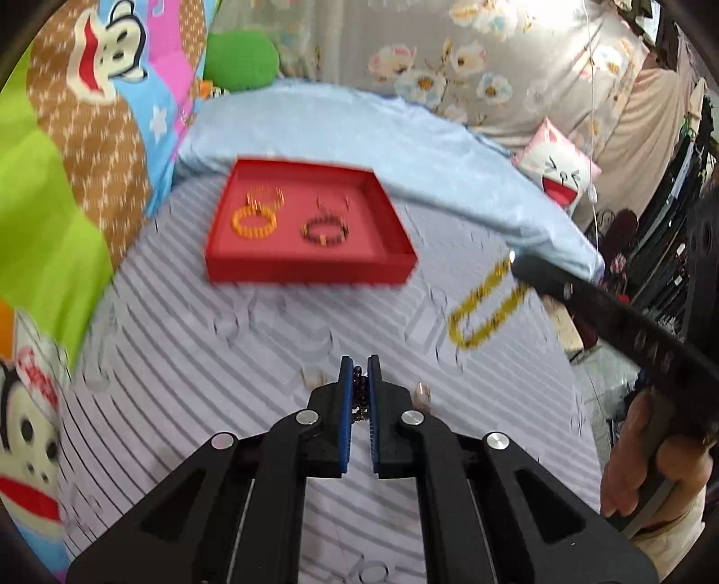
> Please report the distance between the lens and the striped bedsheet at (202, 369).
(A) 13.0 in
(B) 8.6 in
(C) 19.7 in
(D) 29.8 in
B
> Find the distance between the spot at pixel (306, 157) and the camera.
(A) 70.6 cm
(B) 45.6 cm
B
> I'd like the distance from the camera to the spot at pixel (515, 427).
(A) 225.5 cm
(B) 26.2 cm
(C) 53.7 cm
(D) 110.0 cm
B
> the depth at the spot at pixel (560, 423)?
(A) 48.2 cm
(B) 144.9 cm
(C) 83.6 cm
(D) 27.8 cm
D
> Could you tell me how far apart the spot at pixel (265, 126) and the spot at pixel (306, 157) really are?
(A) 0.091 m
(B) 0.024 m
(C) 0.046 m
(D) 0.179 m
D
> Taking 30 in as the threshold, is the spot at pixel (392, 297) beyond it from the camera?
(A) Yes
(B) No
B
